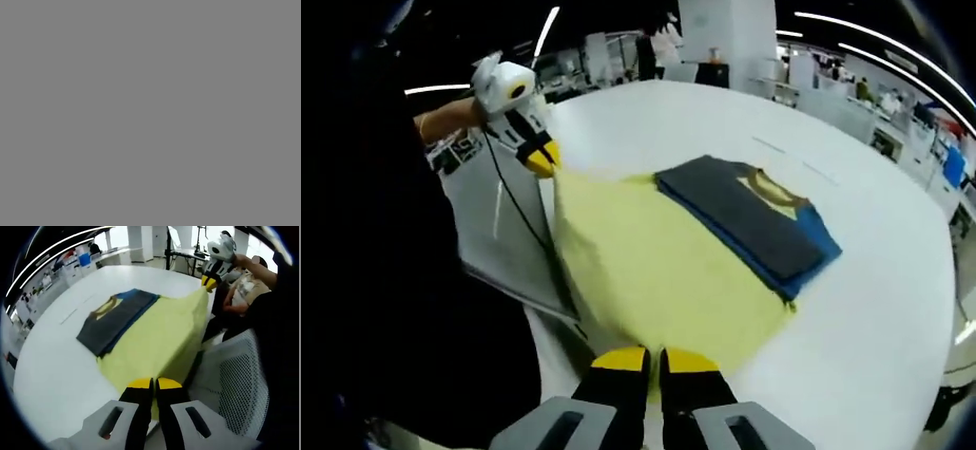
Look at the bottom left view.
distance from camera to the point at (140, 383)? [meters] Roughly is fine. 0.09 m
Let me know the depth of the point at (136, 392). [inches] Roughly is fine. 3 in
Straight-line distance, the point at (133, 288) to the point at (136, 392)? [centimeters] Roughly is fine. 48 cm
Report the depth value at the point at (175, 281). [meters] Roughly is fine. 0.48 m
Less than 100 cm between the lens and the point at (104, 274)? Yes
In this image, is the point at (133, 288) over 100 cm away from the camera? No
